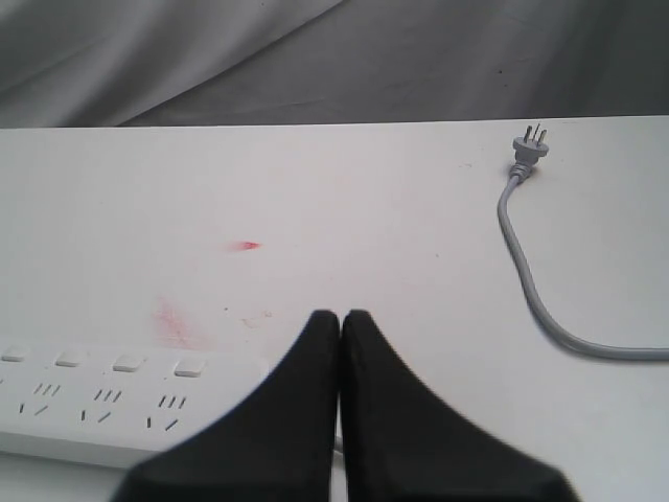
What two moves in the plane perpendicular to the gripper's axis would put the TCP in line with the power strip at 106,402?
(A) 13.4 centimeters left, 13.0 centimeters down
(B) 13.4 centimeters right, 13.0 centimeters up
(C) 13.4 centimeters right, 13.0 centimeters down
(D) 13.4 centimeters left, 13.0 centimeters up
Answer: (A)
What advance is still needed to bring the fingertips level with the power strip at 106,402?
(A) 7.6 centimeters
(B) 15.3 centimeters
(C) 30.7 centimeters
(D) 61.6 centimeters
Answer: (B)
